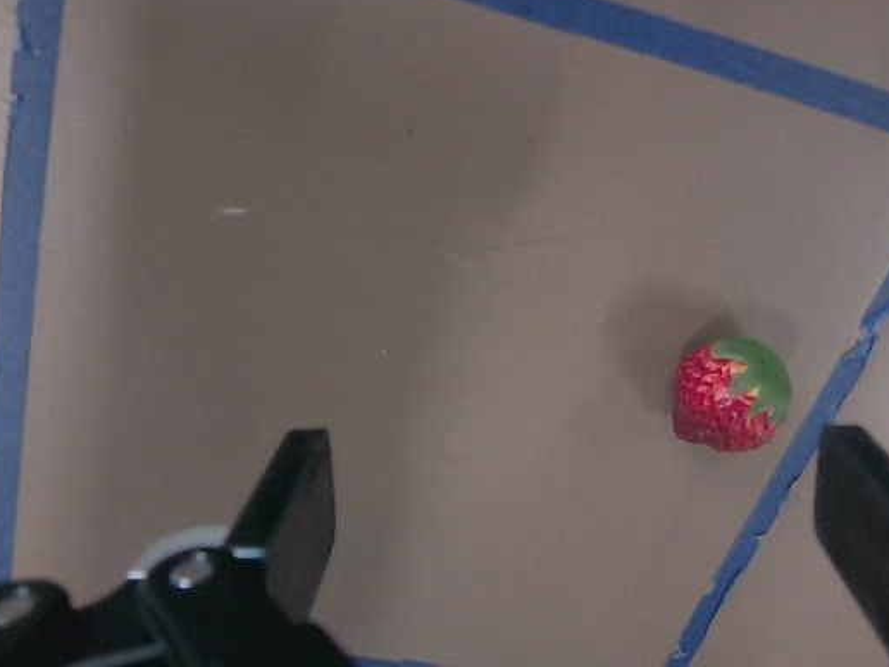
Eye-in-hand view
### can u tell if the green leafy cap @ (765,374) is left or right of gripper
[A] left
[B] right
B

### Tell me whether the jaws would still fall short of the green leafy cap @ (765,374) once pushed 0.03 meters along their axis.
[A] Yes
[B] No
A

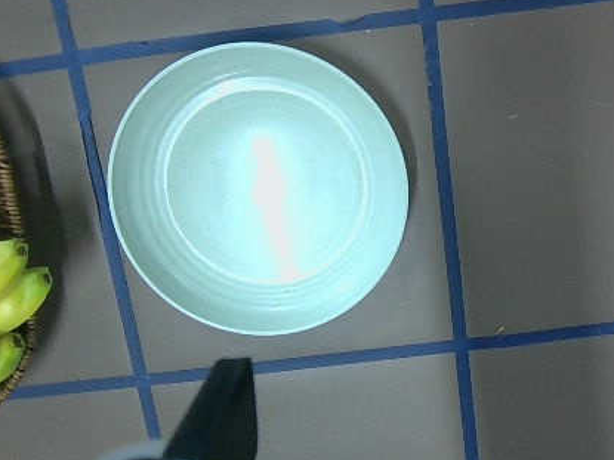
### can u tell if the plate @ (259,185) is left or right of gripper
[A] right
[B] left
B

### Tell me whether the jaws would still fall short of the plate @ (259,185) once pushed 0.56 meters along their axis.
[A] Yes
[B] No
B

